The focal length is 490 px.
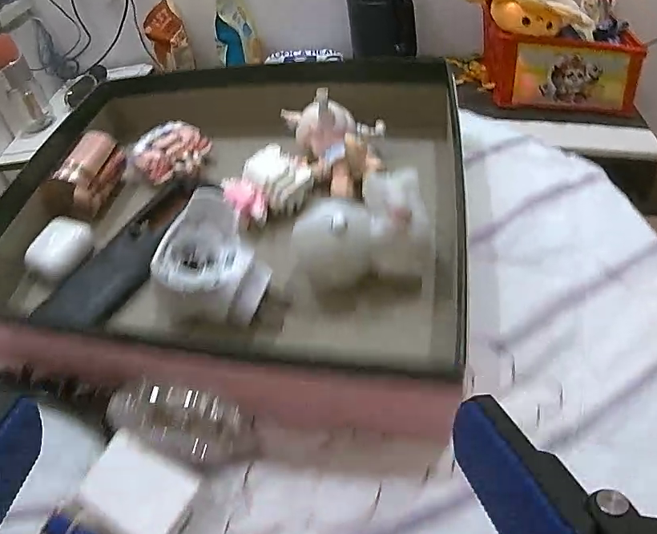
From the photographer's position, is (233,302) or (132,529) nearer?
(132,529)

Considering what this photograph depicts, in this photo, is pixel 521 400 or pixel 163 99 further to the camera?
pixel 163 99

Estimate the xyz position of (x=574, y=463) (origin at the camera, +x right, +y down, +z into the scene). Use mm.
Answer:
(111, 84, 186)

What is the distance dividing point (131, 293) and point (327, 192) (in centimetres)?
13.6

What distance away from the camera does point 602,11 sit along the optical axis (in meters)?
0.866

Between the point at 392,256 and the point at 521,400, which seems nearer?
the point at 521,400

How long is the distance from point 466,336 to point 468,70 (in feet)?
3.280

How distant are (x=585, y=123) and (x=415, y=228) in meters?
0.838

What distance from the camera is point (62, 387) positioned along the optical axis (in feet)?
0.737

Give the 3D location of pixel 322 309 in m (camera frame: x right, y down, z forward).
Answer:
(-0.003, 0.022, 0.254)

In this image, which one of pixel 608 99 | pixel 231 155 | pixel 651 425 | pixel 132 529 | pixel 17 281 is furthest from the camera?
pixel 608 99

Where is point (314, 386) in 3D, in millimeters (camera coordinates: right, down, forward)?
(-5, 46, 185)

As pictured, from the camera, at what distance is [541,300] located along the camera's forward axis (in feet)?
0.801

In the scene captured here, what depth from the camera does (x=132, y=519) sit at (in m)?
0.171

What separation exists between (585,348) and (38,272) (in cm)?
32.1

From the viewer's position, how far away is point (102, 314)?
0.255m

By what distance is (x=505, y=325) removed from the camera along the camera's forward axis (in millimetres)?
238

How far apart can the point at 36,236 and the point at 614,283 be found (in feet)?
1.210

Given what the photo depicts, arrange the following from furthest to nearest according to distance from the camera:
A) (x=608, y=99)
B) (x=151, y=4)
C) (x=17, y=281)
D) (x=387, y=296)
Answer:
1. (x=151, y=4)
2. (x=608, y=99)
3. (x=17, y=281)
4. (x=387, y=296)

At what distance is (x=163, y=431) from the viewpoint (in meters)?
0.198

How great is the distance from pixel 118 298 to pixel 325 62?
21.1 centimetres

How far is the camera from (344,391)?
184 millimetres

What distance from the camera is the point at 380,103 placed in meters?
0.338
